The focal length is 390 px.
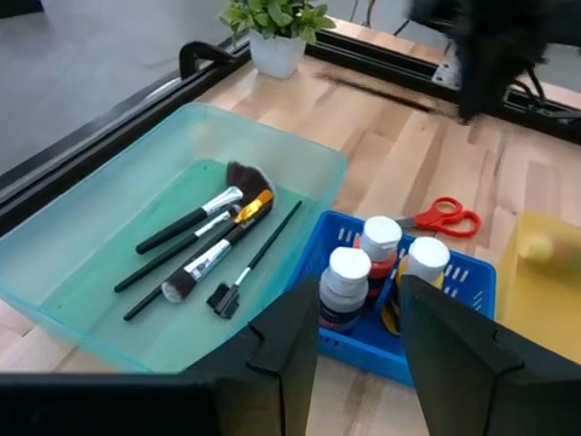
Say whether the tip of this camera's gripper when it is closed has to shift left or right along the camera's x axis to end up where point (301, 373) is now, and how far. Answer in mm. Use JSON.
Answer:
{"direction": "left", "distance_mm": 18}

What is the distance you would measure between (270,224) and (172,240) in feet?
0.31

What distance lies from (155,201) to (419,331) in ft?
1.23

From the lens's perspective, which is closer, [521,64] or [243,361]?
[243,361]

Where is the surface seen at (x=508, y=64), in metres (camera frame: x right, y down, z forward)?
(0.180, -0.126, 0.307)

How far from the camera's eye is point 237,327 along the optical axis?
1.074 ft

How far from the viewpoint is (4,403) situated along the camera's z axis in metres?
0.04

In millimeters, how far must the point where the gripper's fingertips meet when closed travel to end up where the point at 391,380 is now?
229

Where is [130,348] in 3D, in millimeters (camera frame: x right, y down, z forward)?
(-123, 101, 312)

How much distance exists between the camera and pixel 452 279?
1.093 feet

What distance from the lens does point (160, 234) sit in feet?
1.23

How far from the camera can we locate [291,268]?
12.20 inches

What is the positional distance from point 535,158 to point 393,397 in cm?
41.1

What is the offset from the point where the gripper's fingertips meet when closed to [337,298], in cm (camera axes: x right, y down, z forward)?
(1.2, 3.4, 15.3)

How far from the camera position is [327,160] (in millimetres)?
396

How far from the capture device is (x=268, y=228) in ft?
1.32

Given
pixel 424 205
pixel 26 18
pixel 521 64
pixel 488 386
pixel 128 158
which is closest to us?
pixel 488 386

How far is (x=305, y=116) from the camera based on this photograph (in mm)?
545

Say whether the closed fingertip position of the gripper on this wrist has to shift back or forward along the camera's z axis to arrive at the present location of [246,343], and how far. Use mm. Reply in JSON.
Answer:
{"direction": "back", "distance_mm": 41}

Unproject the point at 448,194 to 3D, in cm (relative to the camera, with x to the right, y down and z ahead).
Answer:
(18.9, -2.8, 45.4)

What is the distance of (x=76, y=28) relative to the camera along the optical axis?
8.484ft

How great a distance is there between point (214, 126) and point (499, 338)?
40.8cm

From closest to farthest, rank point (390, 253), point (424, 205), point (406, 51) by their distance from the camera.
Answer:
point (390, 253) < point (424, 205) < point (406, 51)

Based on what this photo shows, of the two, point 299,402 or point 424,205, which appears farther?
point 424,205

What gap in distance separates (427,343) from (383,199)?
372mm

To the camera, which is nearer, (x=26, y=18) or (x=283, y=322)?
(x=283, y=322)

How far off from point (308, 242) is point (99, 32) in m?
2.82
